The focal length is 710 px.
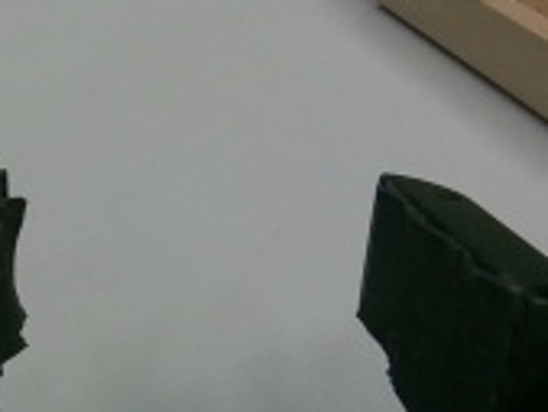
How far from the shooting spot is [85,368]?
0.188 m

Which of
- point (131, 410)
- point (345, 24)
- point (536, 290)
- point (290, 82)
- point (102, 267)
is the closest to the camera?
point (536, 290)

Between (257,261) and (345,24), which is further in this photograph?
(345,24)

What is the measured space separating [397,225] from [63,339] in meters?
0.125

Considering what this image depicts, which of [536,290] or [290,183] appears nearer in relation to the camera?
[536,290]

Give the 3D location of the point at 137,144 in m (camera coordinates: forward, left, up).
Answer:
(0.249, 0.049, 0.022)

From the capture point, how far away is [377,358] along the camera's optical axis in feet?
0.634

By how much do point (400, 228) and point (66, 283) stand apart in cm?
13.4

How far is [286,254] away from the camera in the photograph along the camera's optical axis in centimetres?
21.7

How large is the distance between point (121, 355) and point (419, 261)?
4.63 inches

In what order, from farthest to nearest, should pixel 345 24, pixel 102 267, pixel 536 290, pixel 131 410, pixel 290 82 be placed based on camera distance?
pixel 345 24
pixel 290 82
pixel 102 267
pixel 131 410
pixel 536 290

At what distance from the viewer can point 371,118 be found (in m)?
0.259

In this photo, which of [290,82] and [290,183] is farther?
[290,82]

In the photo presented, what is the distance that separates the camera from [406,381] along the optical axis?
0.326 ft

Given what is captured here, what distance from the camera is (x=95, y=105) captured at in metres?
0.265

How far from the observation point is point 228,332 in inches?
7.76

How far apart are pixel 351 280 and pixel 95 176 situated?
9.3 cm

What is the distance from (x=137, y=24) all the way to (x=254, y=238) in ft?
0.434

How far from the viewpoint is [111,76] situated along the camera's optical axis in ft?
0.911

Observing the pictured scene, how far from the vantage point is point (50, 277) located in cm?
20.8

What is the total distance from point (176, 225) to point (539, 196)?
11.0cm

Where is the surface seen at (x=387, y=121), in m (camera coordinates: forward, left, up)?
(0.257, -0.038, 0.029)

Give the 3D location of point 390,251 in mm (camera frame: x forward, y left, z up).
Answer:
(103, -15, -6)
